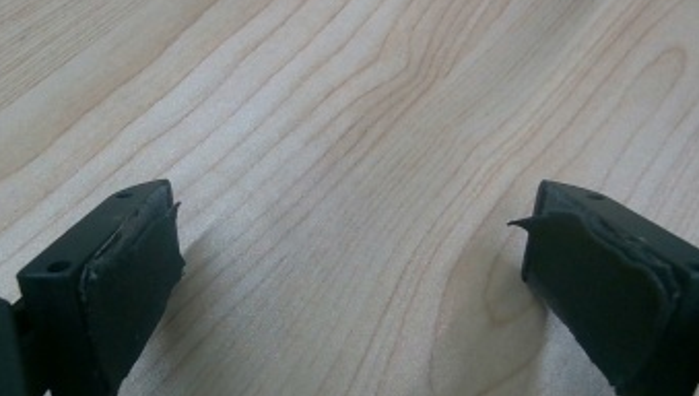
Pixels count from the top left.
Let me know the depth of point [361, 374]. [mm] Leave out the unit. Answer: 91
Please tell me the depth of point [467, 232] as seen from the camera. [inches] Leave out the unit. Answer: 4.2
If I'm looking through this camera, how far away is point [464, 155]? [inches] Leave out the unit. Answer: 4.6
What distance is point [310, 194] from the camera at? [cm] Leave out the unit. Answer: 10.8
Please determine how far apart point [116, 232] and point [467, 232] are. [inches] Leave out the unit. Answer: 3.0
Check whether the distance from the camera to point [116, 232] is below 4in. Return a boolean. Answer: True
